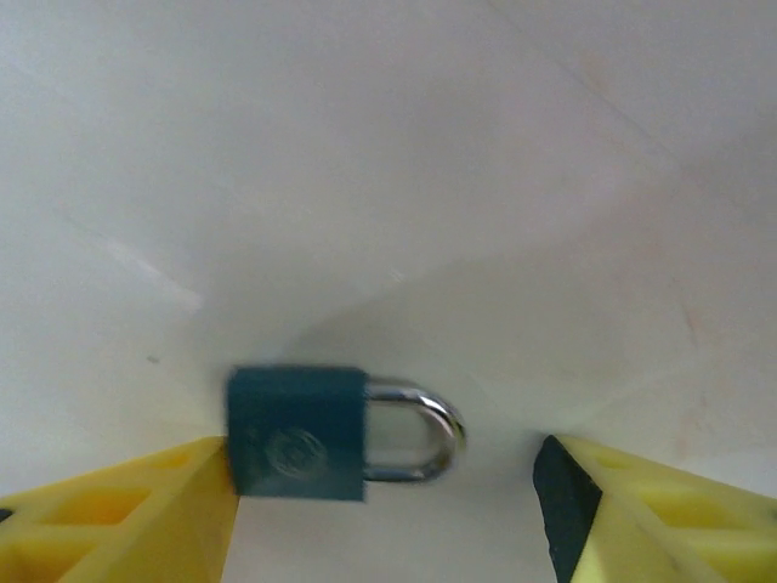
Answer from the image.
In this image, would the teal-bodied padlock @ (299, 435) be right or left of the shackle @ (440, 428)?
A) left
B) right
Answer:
A
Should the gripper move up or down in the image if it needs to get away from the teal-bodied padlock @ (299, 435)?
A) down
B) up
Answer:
A
